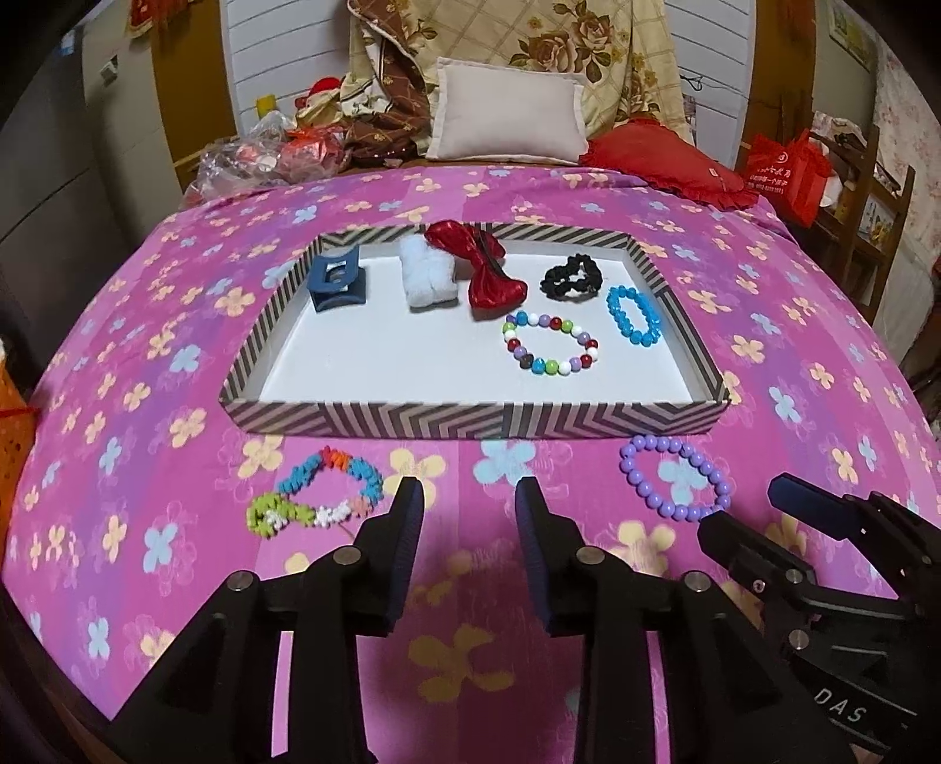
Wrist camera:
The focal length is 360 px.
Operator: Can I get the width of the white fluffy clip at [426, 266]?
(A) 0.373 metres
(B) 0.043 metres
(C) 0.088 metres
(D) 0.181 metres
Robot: B
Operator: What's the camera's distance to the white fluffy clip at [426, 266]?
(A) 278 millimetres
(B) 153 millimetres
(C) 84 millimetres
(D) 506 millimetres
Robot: A
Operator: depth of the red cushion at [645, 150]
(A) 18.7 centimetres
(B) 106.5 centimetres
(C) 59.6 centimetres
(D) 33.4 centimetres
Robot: C
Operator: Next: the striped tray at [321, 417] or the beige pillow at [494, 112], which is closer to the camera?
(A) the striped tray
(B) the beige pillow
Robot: A
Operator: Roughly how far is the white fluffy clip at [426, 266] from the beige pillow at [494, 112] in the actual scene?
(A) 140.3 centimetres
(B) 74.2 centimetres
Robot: B
